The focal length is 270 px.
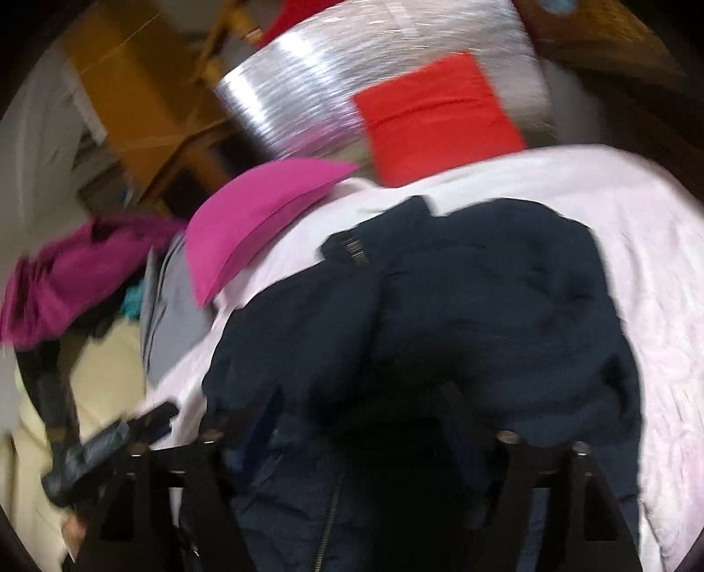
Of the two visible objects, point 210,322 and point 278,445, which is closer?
point 278,445

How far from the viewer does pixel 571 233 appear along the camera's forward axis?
0.187 metres

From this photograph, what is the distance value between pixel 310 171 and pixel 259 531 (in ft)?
1.759

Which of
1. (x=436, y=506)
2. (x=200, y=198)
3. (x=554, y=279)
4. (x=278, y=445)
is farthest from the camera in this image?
(x=200, y=198)

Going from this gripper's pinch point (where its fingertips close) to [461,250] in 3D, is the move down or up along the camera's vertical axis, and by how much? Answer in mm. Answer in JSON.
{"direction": "up", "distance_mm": 101}

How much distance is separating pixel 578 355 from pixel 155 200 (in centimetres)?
122.0

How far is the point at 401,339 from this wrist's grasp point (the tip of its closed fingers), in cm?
10.6

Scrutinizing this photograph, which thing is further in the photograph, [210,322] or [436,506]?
[210,322]

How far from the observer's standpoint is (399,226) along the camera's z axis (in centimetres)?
33.3

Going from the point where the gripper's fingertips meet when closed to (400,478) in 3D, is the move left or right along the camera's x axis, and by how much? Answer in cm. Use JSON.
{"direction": "right", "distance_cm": 3.0}

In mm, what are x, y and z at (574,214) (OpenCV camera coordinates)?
(285, -125, 250)

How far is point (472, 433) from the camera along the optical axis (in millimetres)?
77

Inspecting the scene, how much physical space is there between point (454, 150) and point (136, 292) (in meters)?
0.893

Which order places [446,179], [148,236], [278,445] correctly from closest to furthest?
[278,445], [446,179], [148,236]

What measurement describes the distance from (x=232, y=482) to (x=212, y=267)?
1.524ft

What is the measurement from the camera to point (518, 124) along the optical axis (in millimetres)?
564

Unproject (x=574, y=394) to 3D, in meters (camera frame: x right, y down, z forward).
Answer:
(0.126, 0.049, 0.113)

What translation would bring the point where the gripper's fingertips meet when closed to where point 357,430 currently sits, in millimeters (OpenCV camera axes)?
(-1, 60, 73)

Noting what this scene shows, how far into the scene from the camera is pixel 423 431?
6.90 inches

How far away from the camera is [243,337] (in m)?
0.301

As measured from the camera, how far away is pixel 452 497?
0.134 meters

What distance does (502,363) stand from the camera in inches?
6.21

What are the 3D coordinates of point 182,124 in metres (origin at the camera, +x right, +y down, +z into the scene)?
(-0.568, -0.606, 0.586)

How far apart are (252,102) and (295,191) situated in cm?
59.8

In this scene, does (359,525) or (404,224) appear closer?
(359,525)

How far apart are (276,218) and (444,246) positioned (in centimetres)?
31.0

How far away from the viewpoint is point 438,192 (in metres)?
0.450
